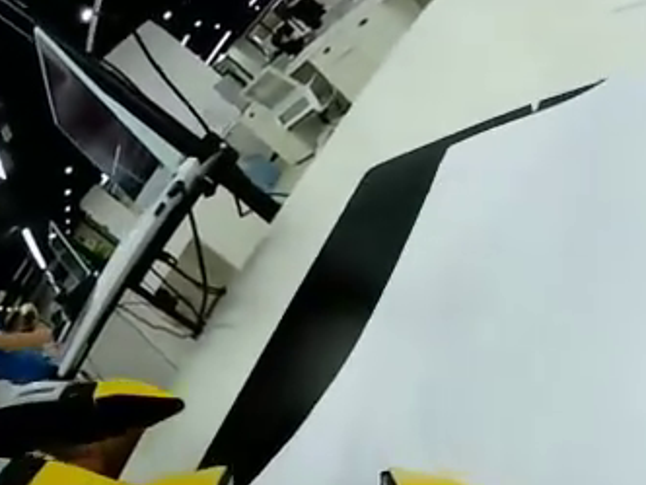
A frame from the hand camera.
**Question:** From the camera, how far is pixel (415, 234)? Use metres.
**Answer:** 0.264 metres

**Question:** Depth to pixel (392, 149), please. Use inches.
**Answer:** 15.8 inches

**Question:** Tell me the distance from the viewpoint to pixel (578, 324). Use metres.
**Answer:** 0.129 metres

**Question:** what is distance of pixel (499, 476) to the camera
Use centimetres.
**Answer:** 11.1 centimetres

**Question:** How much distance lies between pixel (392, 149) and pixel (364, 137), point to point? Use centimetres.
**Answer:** 10.4 centimetres

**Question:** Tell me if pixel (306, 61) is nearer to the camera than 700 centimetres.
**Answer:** yes

